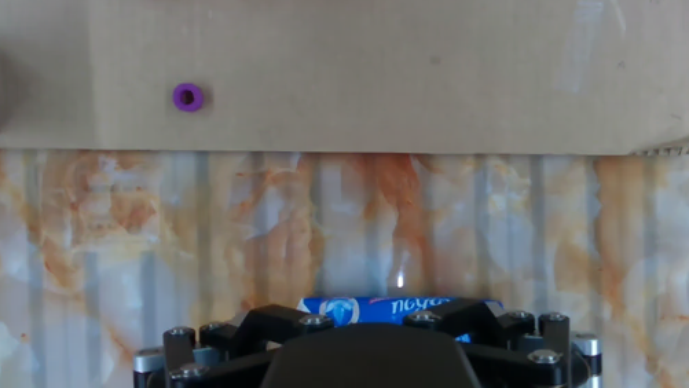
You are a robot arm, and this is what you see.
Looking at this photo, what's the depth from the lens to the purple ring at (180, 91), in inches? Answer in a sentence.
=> The distance from the camera to the purple ring at (180, 91) comes out to 17.0 inches.
